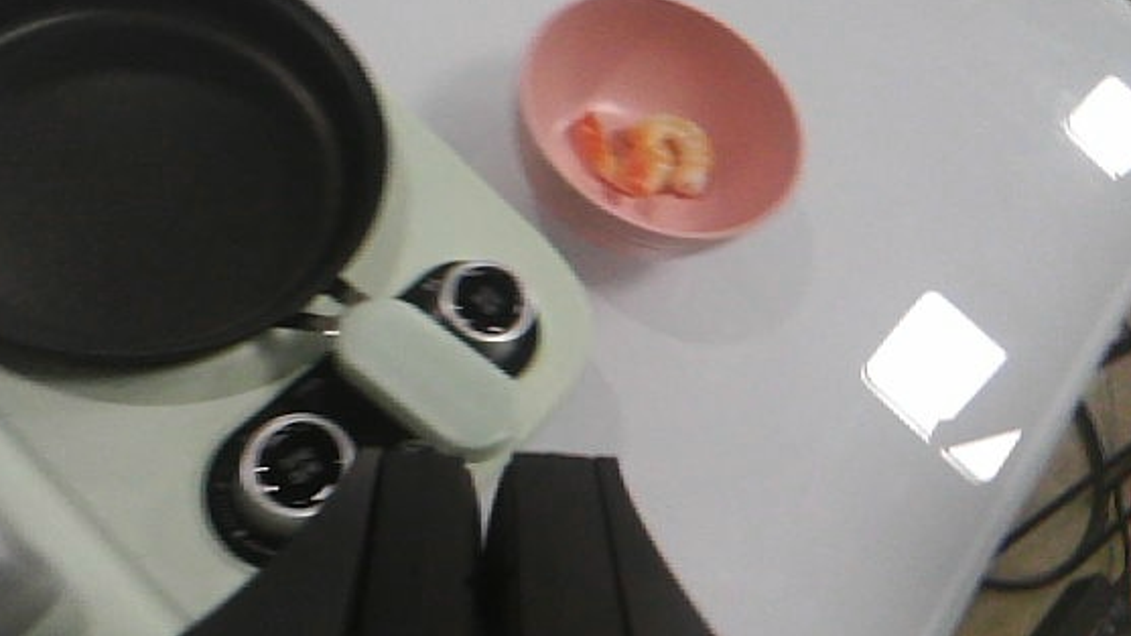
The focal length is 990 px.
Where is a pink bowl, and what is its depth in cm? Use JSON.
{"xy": [620, 55], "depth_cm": 47.9}
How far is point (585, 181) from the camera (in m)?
0.465
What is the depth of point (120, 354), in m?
0.300
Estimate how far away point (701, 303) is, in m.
0.468
